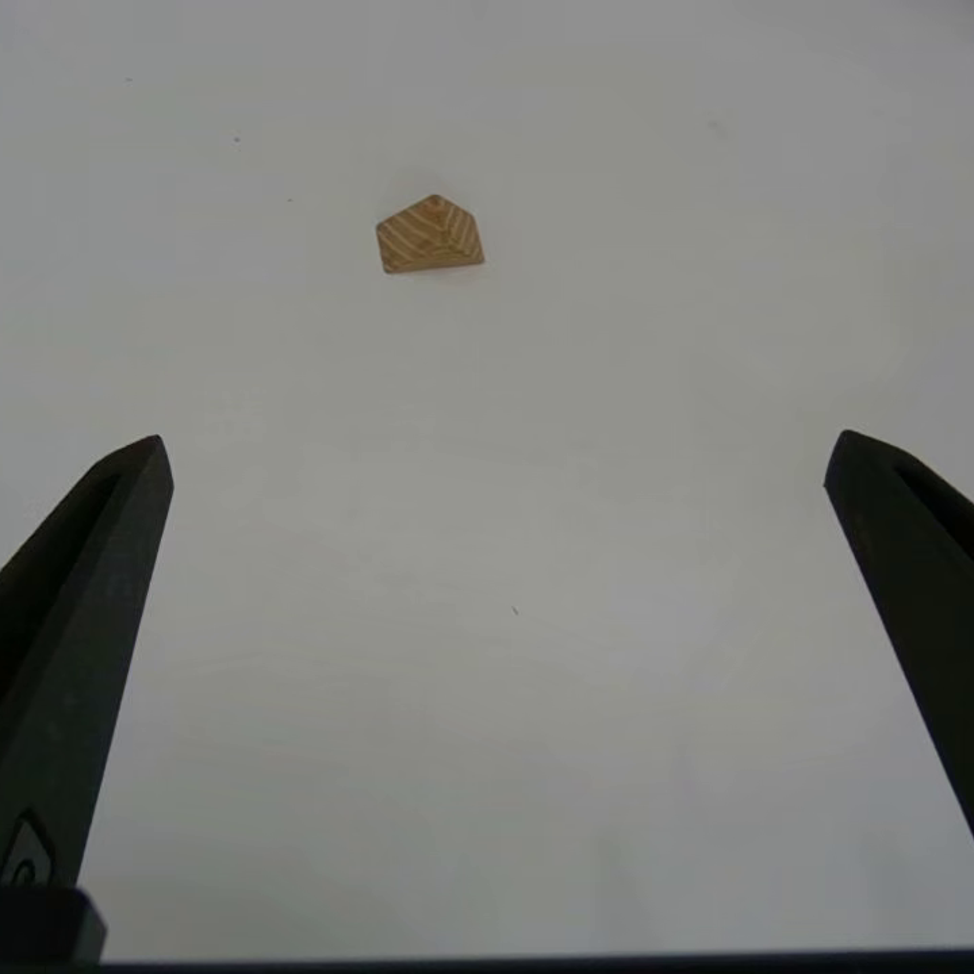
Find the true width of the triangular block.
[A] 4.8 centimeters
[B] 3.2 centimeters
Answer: B
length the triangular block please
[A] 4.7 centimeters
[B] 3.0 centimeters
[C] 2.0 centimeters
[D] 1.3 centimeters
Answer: A
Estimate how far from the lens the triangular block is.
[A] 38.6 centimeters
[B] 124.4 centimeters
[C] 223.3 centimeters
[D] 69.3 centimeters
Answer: A
